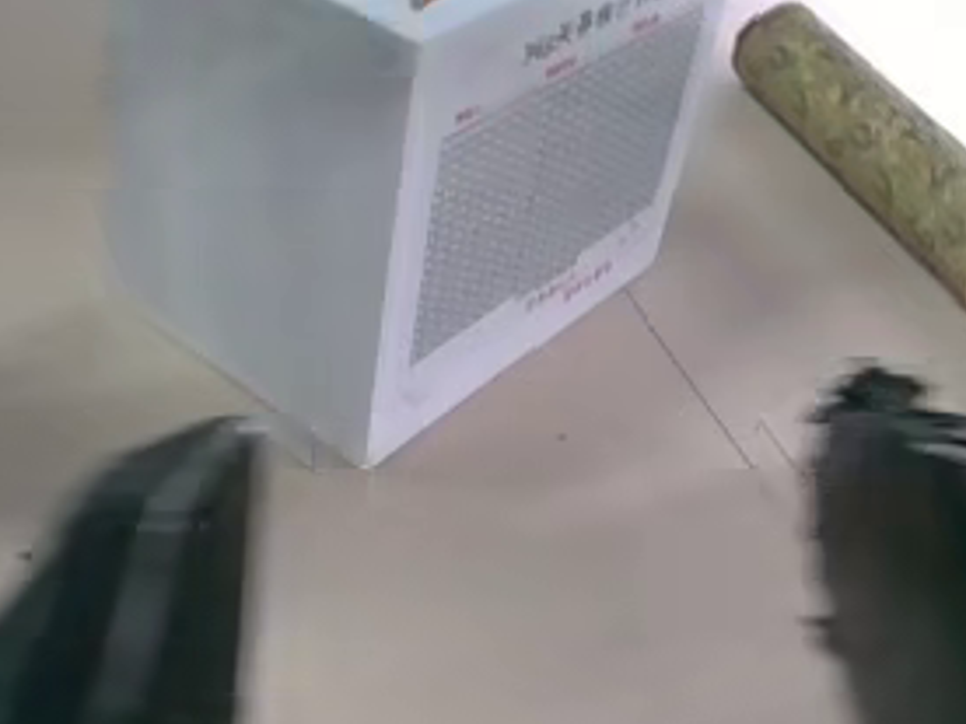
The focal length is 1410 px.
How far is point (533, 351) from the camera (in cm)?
47.6
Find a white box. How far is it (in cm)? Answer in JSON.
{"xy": [414, 173], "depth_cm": 35.9}
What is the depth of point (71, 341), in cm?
44.9
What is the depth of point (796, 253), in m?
0.538
